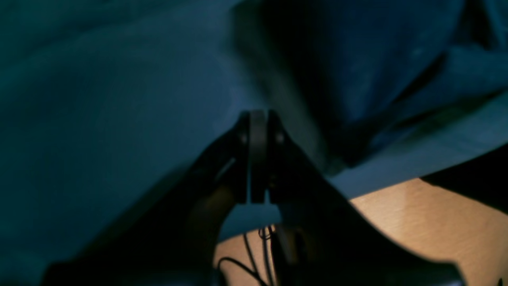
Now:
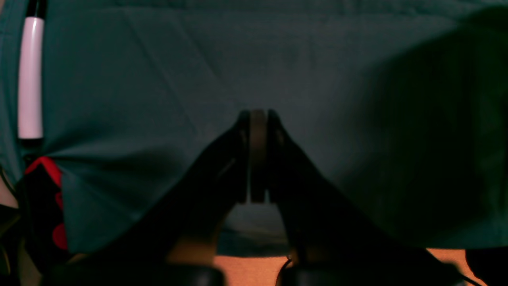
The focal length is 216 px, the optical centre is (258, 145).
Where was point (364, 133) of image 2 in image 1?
[96, 159]
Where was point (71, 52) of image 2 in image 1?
out of view
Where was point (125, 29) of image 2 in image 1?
out of view
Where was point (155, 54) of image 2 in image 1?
out of view
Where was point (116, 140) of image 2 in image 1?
out of view
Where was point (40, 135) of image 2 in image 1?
out of view
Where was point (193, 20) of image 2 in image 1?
out of view
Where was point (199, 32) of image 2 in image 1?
out of view
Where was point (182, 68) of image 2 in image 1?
out of view
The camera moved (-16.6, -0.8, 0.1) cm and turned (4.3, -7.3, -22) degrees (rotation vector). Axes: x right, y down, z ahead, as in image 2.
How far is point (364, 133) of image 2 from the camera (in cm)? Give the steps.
Match in image 1: (96, 159)
Lens distortion: small
Without the rotation = (96, 159) rotated by (-4.3, 7.3, 22) degrees = (138, 121)
Shift in x = 138 − 364 = -226 px
Pixels from centre = 138 − 258 = -120 px
Depth = (focal length × move right − pixels from centre × move ahead) ÷ shift = (216 × (-16.6) − (-120) × 0.1) ÷ (-226) = (-3585.6 − (-12)) ÷ (-226) = -3573.6 ÷ (-226) = 15.8 cm
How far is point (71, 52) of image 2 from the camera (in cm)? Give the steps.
Match in image 1: out of view, so can't triangulate
Depth ≈ 17.5 cm
